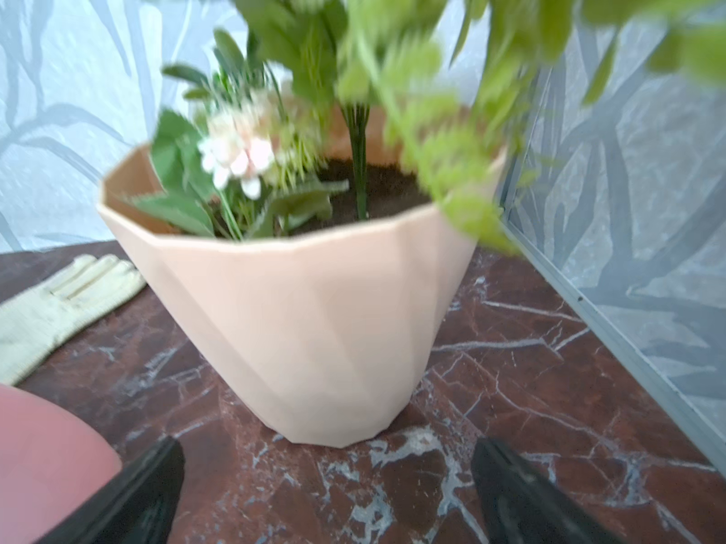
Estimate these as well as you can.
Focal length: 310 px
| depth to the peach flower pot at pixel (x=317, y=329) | 4.4 inches. |
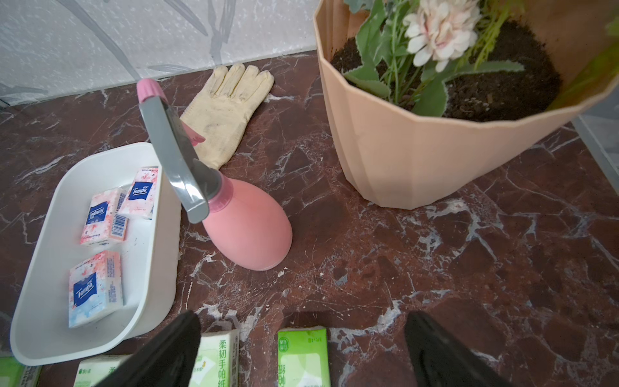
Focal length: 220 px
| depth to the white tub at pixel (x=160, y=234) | 10.7 inches. |
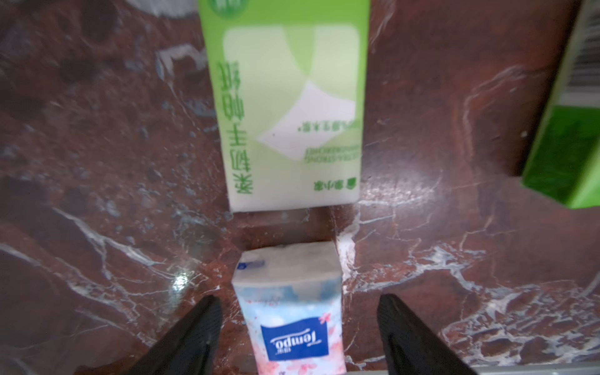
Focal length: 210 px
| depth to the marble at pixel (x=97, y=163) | 4.0 inches. |
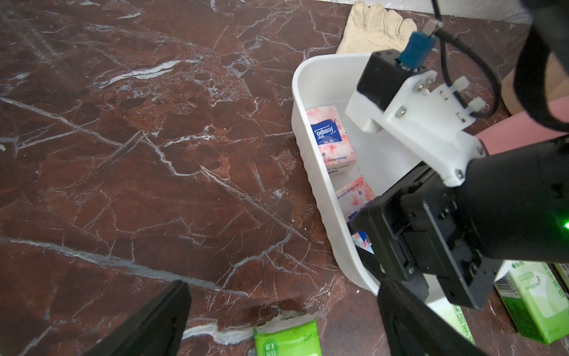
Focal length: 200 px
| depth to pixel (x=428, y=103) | 5.1 inches. |
